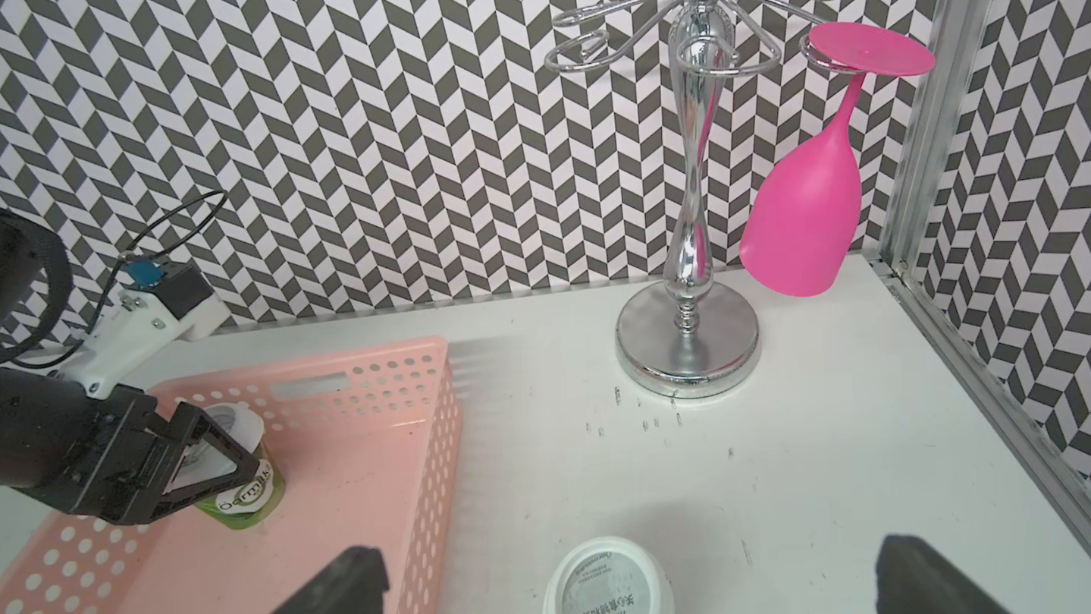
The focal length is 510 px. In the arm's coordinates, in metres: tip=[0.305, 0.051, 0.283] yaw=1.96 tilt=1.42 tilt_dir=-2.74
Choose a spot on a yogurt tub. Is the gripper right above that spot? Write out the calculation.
Yogurt tub: at (609, 612)
Going straight down, the gripper lands: below the image
Gap right in the image ≈ -0.019 m
Gap up in the image ≈ 0.085 m
Image right, in the arm's axes = (cos(yaw), sin(yaw)) = (cos(1.96), sin(1.96)) = (-0.379, 0.925)
Image up, in the arm's axes = (-sin(yaw), cos(yaw)) = (-0.925, -0.379)
Move = gap right * image right + gap up * image up = -0.019 * (-0.379, 0.925) + 0.085 * (-0.925, -0.379) = (-0.071, -0.050) m
Goal = tip + move = (0.305, 0.051) + (-0.071, -0.050) = (0.234, 0.001) m
Distance to move = sqrt((-0.071)^2 + (-0.050)^2) = 0.087 m
Lined up (within 0.02 m)? 0.087 >= 0.02, so no
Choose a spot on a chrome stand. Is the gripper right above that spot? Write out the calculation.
Chrome stand: at (690, 324)
Going straight down, the gripper lands: below the image
Gap right in the image ≈ 0.065 m
Gap up in the image ≈ 0.335 m
Image right, in the arm's axes = (cos(yaw), sin(yaw)) = (cos(1.96), sin(1.96)) = (-0.379, 0.925)
Image up, in the arm's axes = (-sin(yaw), cos(yaw)) = (-0.925, -0.379)
Move = gap right * image right + gap up * image up = 0.065 * (-0.379, 0.925) + 0.335 * (-0.925, -0.379) = (-0.335, -0.067) m
Goal = tip + move = (0.305, 0.051) + (-0.335, -0.067) = (-0.030, -0.016) m
Distance to move = sqrt((-0.335)^2 + (-0.067)^2) = 0.342 m
Lined up (within 0.02 m)? 0.342 >= 0.02, so no
